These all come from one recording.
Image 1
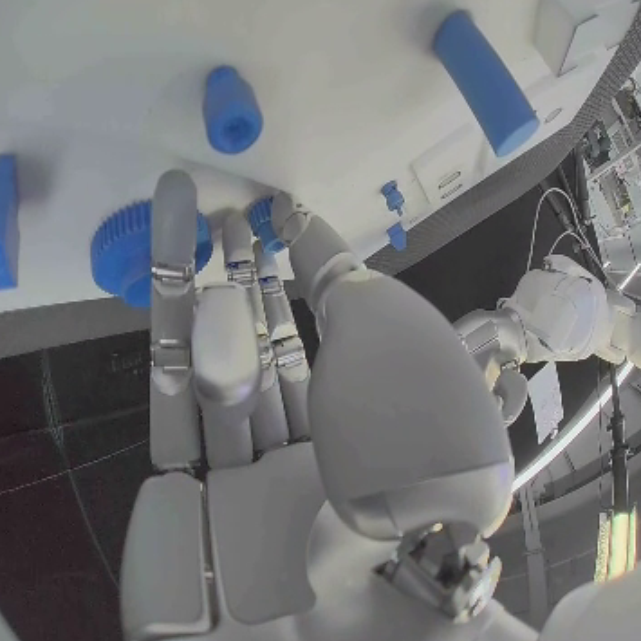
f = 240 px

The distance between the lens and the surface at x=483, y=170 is twenty-one centimetres.
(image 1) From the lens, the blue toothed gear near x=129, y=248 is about eight centimetres away.
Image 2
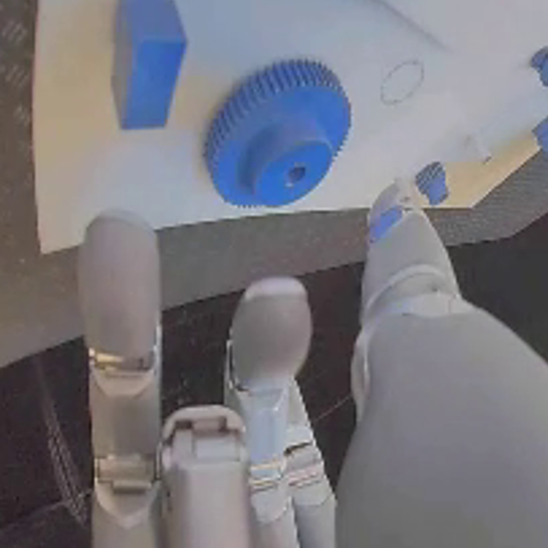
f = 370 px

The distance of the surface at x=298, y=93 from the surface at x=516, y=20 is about twelve centimetres.
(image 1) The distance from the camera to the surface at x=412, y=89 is seven centimetres.
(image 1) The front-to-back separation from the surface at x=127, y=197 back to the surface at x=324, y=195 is seven centimetres.
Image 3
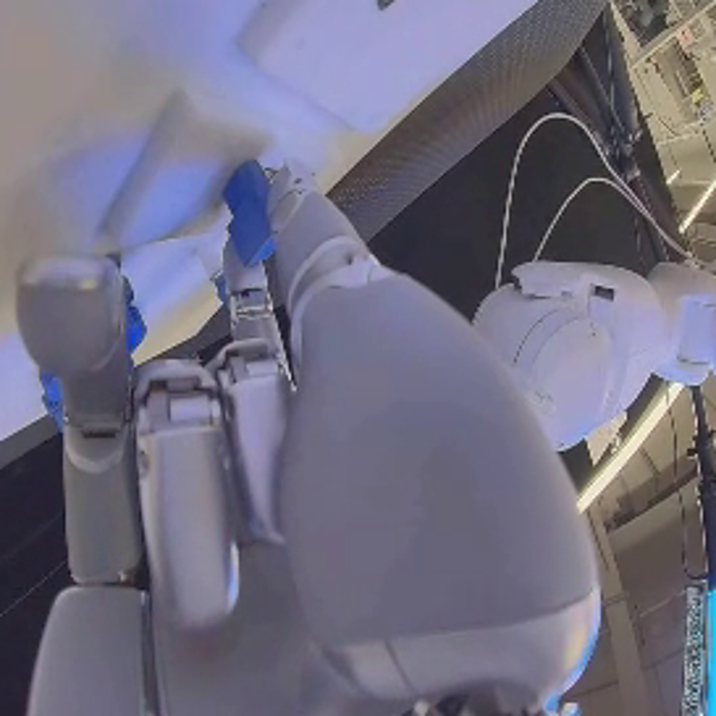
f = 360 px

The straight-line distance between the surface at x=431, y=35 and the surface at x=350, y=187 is seventeen centimetres.
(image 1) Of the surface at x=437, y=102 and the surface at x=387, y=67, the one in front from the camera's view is the surface at x=387, y=67.
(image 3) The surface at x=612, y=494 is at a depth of two hundred eighty-eight centimetres.
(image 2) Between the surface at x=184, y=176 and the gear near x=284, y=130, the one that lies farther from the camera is the surface at x=184, y=176.
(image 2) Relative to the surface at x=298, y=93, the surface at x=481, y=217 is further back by thirty-two centimetres.
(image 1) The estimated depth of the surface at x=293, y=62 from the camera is five centimetres.
